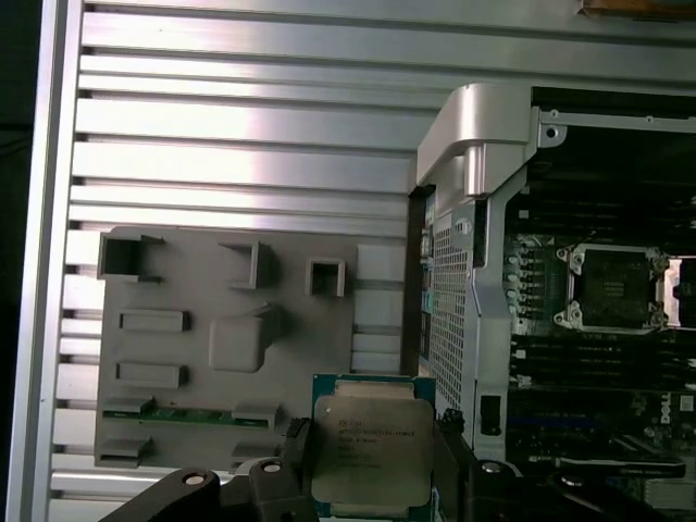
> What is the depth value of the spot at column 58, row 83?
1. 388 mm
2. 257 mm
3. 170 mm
1
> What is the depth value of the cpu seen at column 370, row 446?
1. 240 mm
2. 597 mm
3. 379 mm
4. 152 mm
4
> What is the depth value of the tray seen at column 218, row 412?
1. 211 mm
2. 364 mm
2
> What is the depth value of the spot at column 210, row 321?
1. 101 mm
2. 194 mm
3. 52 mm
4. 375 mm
4
